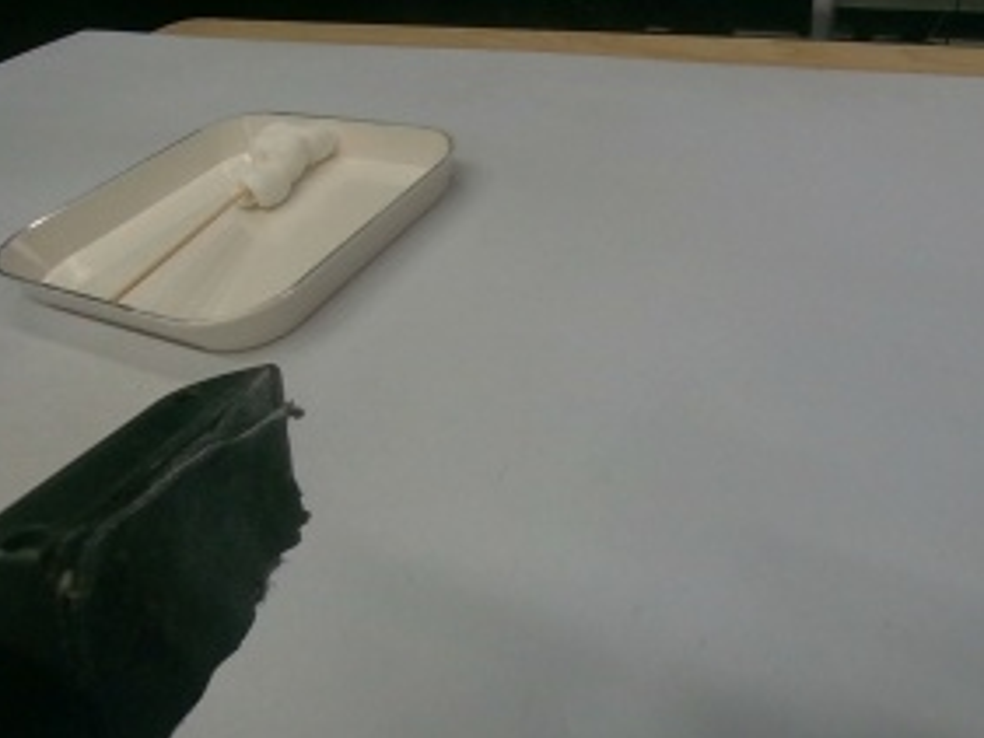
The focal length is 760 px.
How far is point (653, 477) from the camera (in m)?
0.20
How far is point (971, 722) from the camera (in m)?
0.15
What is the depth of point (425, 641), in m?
0.17
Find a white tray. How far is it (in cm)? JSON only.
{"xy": [236, 288], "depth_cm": 29.5}
